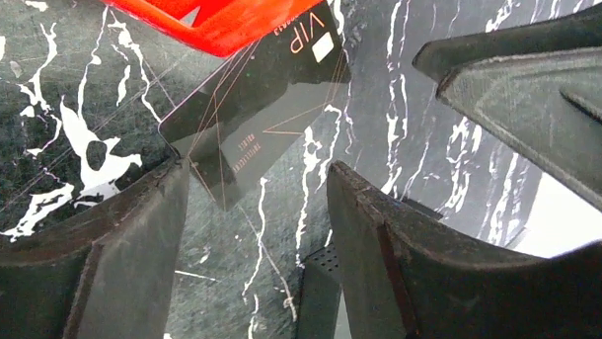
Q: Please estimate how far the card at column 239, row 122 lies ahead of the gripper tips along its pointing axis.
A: Something like 2.1 cm.
